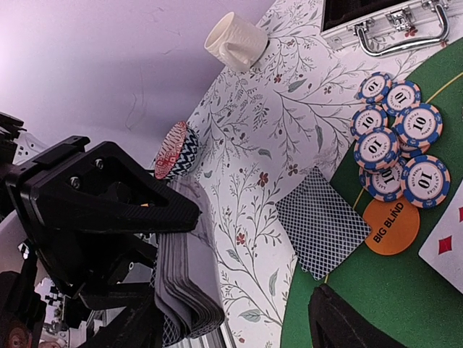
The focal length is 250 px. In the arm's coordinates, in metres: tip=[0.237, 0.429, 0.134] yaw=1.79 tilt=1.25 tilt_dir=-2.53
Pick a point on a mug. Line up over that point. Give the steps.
Mug: pixel (235, 41)
Spot straight below the gripper: (236, 299)
Gap right in the image ≈ -0.048 m
Gap up in the image ≈ 0.400 m
Image right, in the arm's axes = (cos(yaw), sin(yaw)) = (cos(1.79), sin(1.79)) = (-0.217, 0.976)
Image up, in the arm's axes = (-sin(yaw), cos(yaw)) = (-0.976, -0.217)
Move = gap right · image right + gap up · image up = -0.048 · (-0.217, 0.976) + 0.400 · (-0.976, -0.217) = (-0.380, -0.134) m
Goal = tip + move = (0.237, 0.429) + (-0.380, -0.134) = (-0.143, 0.295) m
Length of the move = √((-0.380)² + (-0.134)²) = 0.403 m
Already lined up (within 0.02 m)? 0.403 ≥ 0.02, so no
